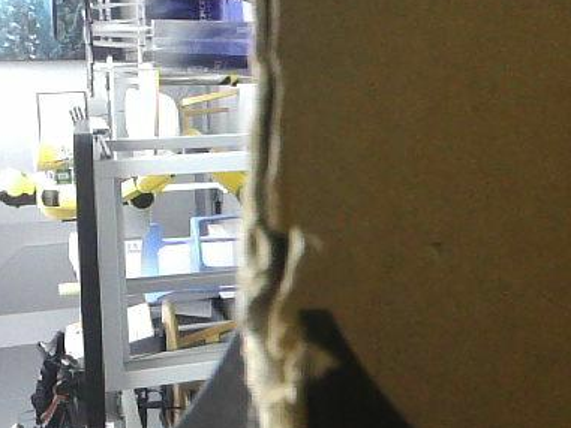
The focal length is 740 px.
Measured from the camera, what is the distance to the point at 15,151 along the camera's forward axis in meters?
5.853

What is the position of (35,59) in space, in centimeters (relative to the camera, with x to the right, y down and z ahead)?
(-192.9, -119.9, 565.9)

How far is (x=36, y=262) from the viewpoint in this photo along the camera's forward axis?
20.158 feet

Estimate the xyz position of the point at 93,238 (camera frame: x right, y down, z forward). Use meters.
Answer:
(-0.479, 0.061, 1.857)

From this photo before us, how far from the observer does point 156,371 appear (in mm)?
1967

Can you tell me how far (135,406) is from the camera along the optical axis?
2.112m

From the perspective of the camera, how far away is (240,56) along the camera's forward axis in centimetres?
240.9

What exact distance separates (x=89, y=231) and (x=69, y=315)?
15.334 ft

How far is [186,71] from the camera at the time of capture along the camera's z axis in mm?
2447

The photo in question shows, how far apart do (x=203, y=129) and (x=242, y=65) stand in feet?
10.959

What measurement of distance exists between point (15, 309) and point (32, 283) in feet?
0.826

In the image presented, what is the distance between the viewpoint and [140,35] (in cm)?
241.2

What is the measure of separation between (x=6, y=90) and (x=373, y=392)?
6113 millimetres

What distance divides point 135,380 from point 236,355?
1944 millimetres

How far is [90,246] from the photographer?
1.859 meters

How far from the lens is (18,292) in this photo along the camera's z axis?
6170 mm

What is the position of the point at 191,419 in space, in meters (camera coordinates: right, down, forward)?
(-0.011, 0.023, 0.086)

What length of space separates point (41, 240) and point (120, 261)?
14.634 feet
